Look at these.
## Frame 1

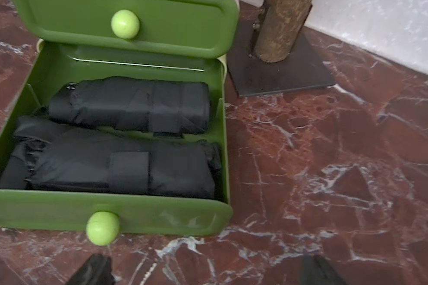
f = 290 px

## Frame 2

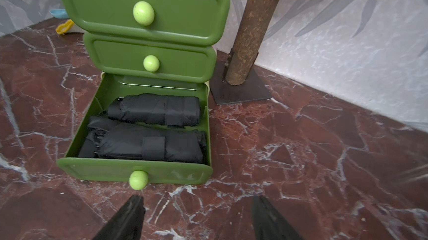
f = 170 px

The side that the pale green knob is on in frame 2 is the left.
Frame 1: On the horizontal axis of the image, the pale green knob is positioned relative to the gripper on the left.
